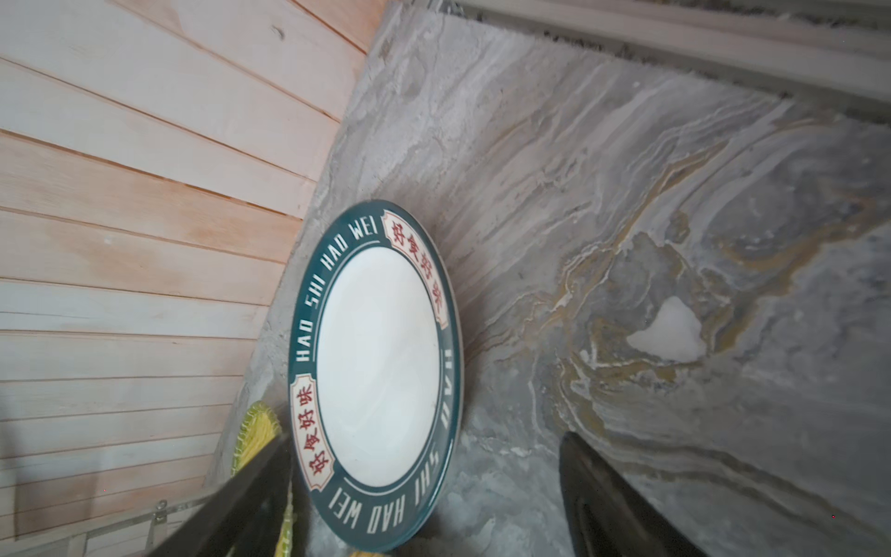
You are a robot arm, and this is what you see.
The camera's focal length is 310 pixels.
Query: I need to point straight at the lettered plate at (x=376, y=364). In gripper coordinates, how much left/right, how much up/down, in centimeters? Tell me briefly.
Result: Move the gripper 4.1 centimeters left and 7.4 centimeters down.
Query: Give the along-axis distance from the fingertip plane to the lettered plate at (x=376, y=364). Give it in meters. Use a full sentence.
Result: The lettered plate at (x=376, y=364) lies ahead of the gripper tips, along the gripper axis, by 0.120 meters.
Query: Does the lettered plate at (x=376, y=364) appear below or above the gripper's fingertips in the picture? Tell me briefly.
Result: In the picture, the lettered plate at (x=376, y=364) is above the gripper's fingertips.
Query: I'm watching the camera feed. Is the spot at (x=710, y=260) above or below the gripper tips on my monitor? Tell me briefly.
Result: In the image, the spot at (x=710, y=260) is above the gripper tips.
